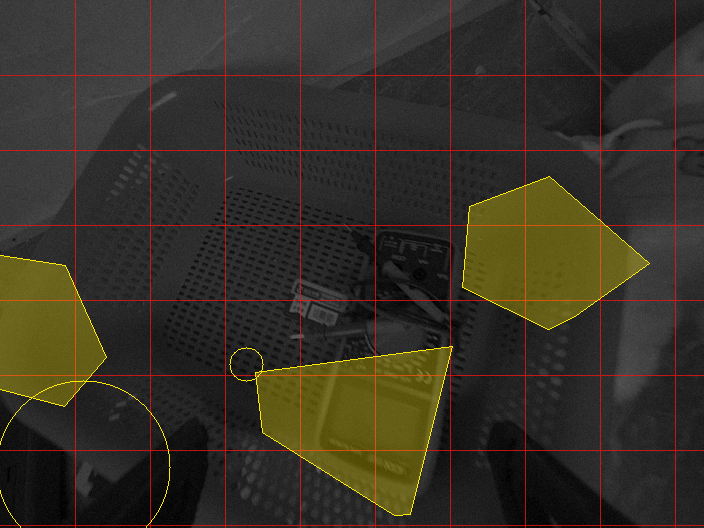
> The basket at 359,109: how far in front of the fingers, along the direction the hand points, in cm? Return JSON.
{"value_cm": 17.6}
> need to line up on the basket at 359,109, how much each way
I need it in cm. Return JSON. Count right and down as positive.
{"right_cm": 0.1, "down_cm": -8.6}
